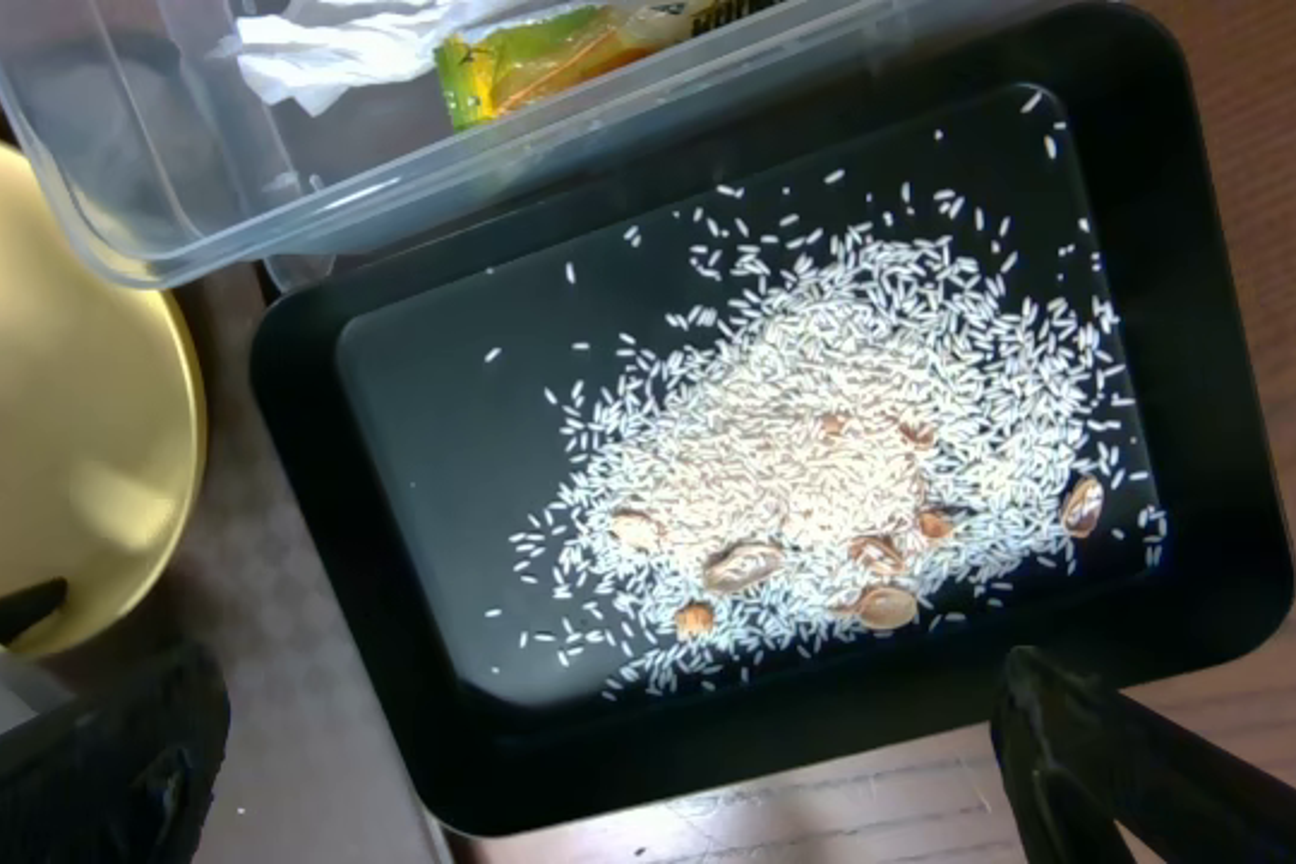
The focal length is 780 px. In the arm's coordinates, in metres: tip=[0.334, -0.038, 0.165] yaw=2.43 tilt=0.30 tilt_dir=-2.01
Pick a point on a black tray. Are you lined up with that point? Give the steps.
Black tray: pixel (529, 757)
Where the gripper would land: (644, 460)
Error right in the picture ≈ -0.041 m
Error up in the picture ≈ -0.112 m
Picture right, in the arm's axes = (cos(yaw), sin(yaw)) = (cos(2.43), sin(2.43)) = (-0.757, 0.653)
Picture up, in the arm's axes = (-sin(yaw), cos(yaw)) = (-0.653, -0.757)
Move = error right × picture right + error up × picture up = -0.041 × (-0.757, 0.653) + (-0.112) × (-0.653, -0.757) = (0.104, 0.058) m
New position = tip + move = (0.334, -0.038) + (0.104, 0.058) = (0.438, 0.020) m
Length of the move = √(0.104² + 0.058²) = 0.119 m
Lined up (within 0.02 m)? 0.119 ≥ 0.02, so no
